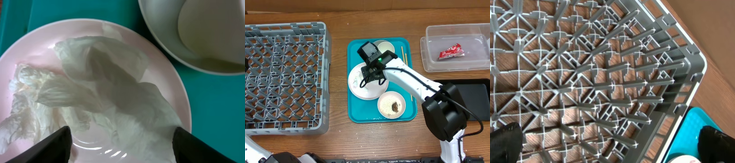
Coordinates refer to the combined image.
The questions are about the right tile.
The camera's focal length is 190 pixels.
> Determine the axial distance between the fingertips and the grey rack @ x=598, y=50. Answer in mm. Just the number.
300
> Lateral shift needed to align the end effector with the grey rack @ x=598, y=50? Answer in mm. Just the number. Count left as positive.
26
